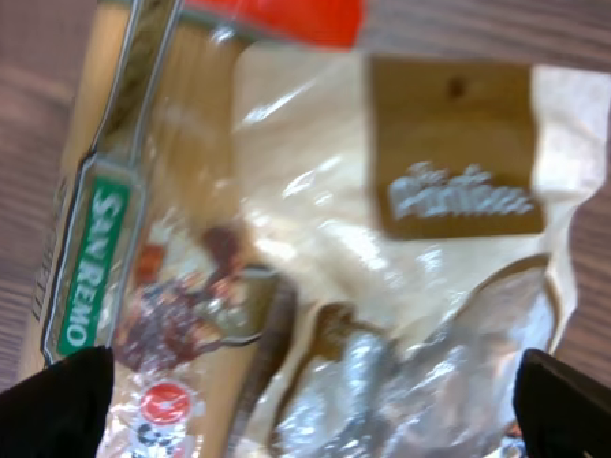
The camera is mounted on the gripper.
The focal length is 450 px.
1. Do I correct left or right to get aligned with the packet at (159,287)?
left
2. distance from camera to the packet at (159,287)?
about 145 millimeters
